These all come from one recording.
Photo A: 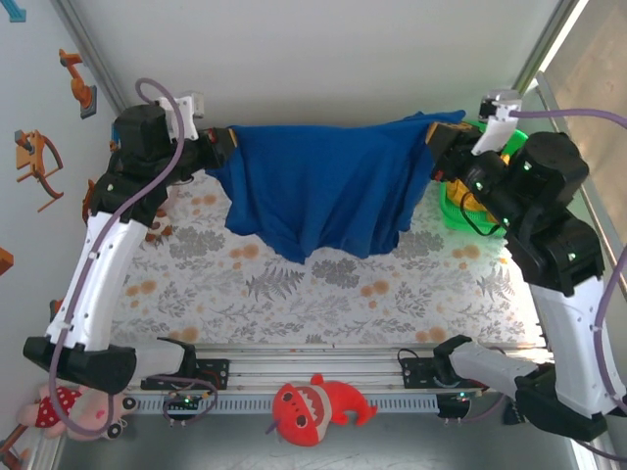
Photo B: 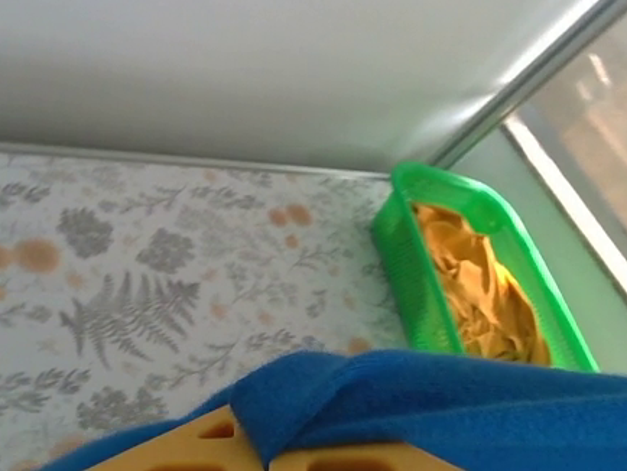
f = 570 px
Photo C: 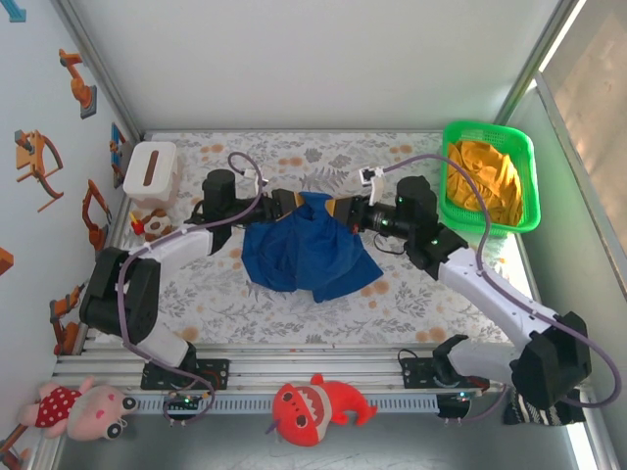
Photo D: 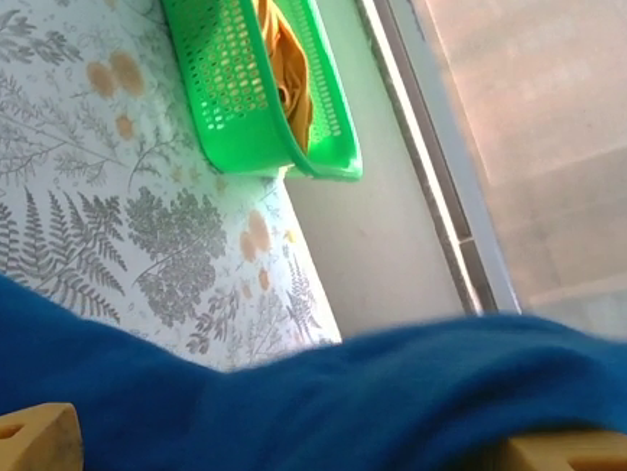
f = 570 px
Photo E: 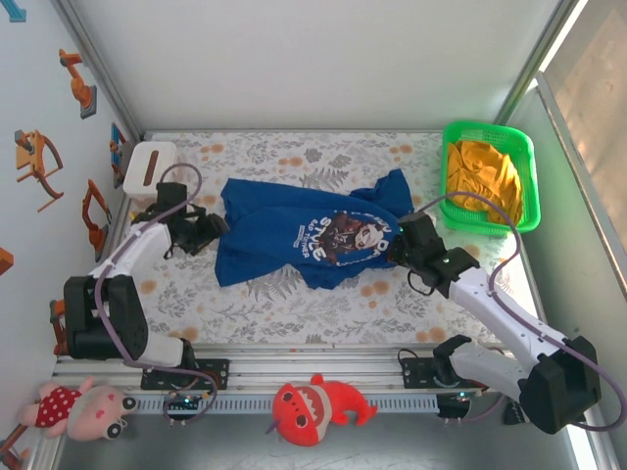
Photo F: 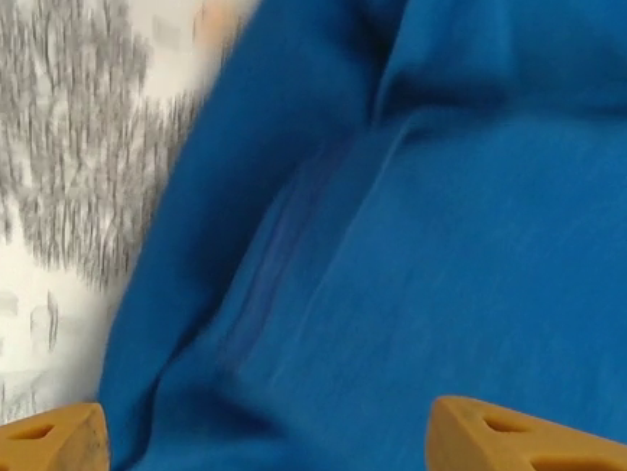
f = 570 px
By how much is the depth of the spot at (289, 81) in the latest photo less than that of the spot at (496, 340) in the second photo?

26.0in

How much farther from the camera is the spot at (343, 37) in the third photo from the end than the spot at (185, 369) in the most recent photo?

24.5in

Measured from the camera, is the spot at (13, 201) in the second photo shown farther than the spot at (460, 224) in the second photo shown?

No

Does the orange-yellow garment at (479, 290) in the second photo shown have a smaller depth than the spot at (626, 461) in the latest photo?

No

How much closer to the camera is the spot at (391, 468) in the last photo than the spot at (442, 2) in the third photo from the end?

21.6in

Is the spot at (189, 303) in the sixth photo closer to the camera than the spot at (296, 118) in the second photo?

Yes

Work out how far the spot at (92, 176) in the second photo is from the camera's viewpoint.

~24.2in

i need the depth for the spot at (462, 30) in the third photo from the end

~28.6in

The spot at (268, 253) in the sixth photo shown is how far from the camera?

~6.0in

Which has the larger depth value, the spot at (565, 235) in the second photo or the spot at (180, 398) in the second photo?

The spot at (565, 235) in the second photo

